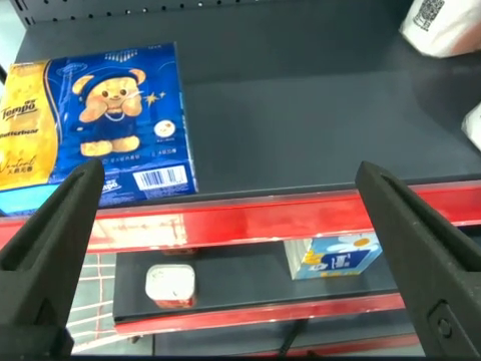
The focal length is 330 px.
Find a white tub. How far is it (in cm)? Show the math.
Pixel: (170, 286)
Edges: (145, 286), (194, 286)
Apparent span = 194 - 145 = 49 px
True span ≈ 8.7 cm
Distance from the camera = focal length * true span / apparent span = 330 * 8.7 / 49 = 58.6 cm
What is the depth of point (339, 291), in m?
0.644
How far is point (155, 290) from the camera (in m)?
0.581
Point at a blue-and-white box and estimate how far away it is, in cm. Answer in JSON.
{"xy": [336, 257], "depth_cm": 56.8}
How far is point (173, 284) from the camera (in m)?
0.583
